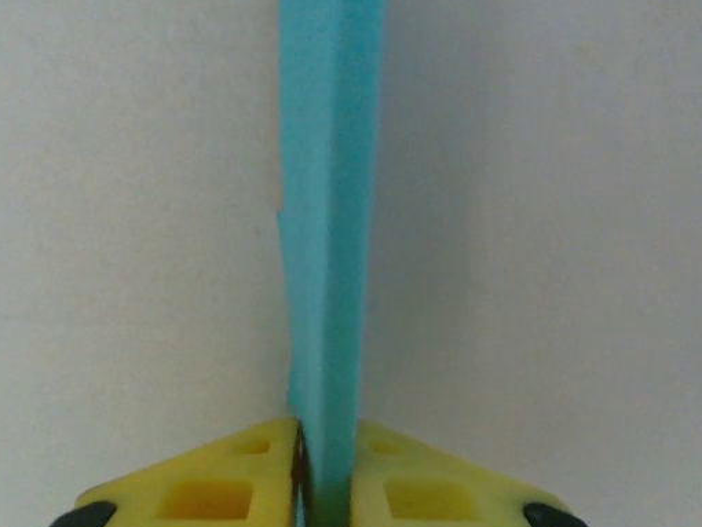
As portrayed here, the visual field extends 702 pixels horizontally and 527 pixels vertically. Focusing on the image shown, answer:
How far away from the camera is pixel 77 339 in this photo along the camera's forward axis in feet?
0.299

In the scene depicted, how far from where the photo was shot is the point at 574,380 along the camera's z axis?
99mm

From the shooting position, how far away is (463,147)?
0.082 metres

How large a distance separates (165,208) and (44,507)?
71mm

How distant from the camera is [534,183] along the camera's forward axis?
8.5cm

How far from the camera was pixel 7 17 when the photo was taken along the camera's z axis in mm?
71

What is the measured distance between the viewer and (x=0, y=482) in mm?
103

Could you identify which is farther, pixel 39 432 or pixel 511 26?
pixel 39 432

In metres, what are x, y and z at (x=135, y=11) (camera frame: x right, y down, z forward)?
(-0.030, -0.035, 0.072)

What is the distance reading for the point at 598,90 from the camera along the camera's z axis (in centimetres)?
8.0

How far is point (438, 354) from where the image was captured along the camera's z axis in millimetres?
96

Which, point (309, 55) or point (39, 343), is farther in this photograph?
point (39, 343)

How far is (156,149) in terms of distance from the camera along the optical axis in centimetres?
8.0

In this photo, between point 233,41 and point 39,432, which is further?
point 39,432

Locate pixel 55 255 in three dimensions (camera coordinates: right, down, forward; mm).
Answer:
(-48, -1, 85)

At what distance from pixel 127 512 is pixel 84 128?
54mm

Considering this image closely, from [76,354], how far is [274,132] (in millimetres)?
53

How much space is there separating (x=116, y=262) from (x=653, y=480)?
0.108 metres

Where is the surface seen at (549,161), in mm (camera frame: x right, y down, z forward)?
(30, -15, 83)

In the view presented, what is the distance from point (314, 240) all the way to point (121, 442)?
6.4 cm

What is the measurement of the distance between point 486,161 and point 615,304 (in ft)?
0.113
